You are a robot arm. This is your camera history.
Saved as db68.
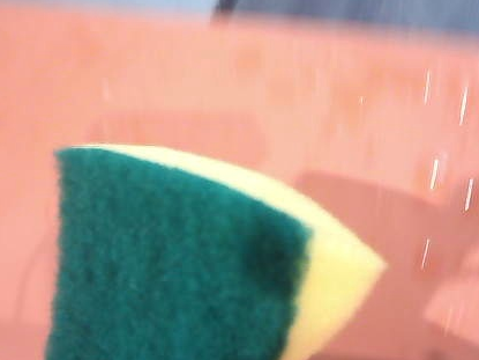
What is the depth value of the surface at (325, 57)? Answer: around 25.0 centimeters
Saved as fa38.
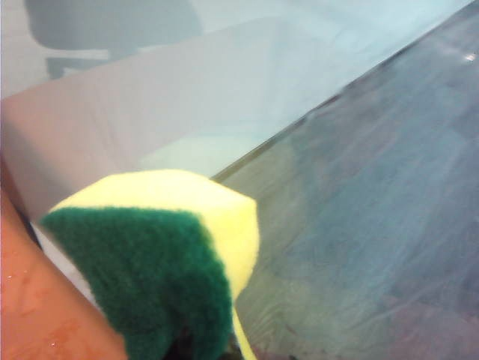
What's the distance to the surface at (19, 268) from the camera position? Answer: around 23.4 centimeters
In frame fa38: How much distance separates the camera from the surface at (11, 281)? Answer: around 22.7 centimeters
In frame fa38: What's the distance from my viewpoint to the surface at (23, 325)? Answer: around 21.1 centimeters
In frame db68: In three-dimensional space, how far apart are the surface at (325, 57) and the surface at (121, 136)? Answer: around 11.0 centimeters
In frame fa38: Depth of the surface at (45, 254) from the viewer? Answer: around 25.5 centimeters
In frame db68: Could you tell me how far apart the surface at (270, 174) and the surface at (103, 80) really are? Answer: around 11.7 centimeters
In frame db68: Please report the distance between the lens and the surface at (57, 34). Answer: around 31.8 centimeters
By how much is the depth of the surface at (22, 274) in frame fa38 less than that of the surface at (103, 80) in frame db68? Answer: 5.9 centimeters
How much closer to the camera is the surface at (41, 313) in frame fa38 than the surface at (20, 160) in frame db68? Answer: 6.9 centimeters
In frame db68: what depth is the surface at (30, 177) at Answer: around 27.9 centimeters
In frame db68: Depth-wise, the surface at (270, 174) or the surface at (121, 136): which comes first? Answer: the surface at (270, 174)
